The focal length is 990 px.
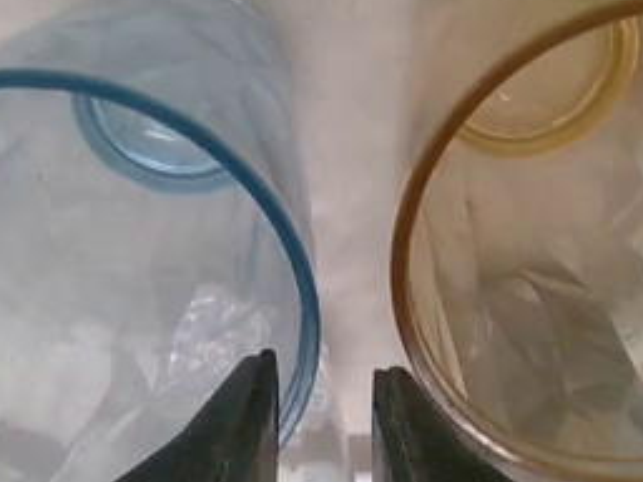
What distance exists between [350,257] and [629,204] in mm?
84

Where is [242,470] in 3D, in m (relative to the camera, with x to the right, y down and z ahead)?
(-0.008, 0.023, 0.100)

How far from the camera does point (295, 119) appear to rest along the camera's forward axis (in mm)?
280

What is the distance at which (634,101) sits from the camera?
0.27 m

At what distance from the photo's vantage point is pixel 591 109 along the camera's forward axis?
10.91 inches

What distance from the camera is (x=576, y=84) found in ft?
0.90

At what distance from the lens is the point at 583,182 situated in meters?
0.29

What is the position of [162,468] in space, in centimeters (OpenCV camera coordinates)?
(-1.6, 2.3, 10.0)

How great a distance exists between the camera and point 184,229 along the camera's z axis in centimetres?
27.5

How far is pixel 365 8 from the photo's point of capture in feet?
0.89

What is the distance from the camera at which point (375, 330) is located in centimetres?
31.4

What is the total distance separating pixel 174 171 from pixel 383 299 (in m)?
0.08

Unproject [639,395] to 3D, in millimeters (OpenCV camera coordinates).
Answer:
(60, 29, 185)

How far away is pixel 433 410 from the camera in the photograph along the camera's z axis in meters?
0.12
